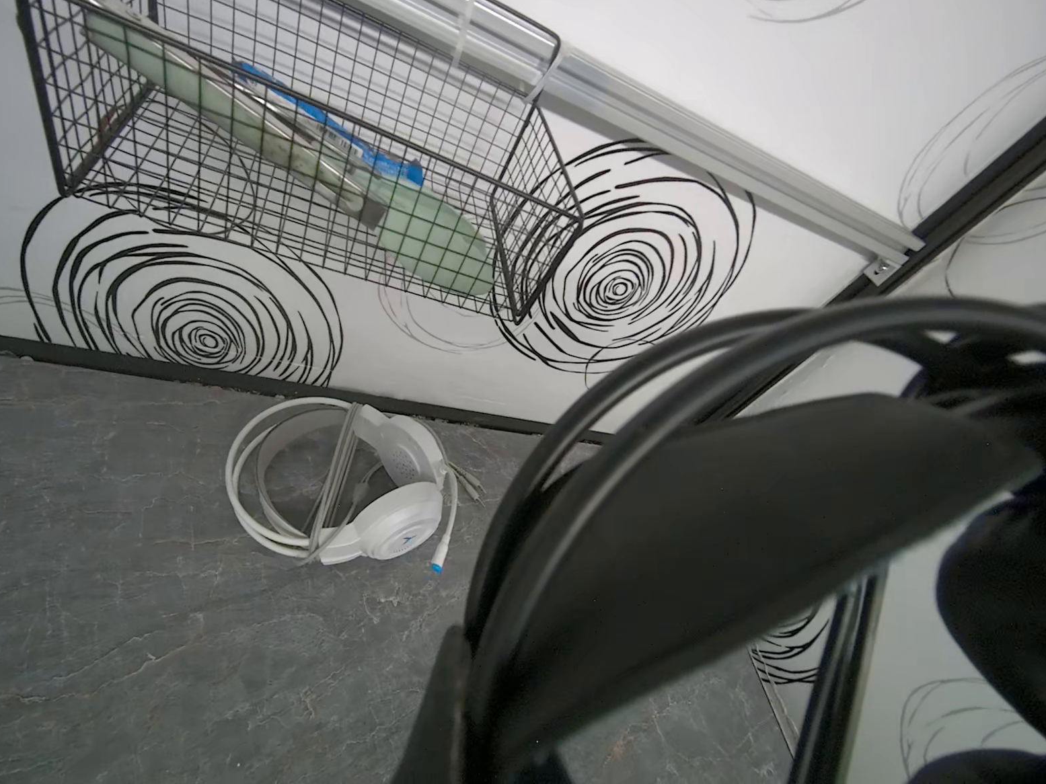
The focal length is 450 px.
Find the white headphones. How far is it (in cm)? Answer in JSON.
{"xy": [399, 519], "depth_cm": 42.8}
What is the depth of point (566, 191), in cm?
44.9
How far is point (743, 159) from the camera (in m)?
0.423
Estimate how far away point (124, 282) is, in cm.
47.7
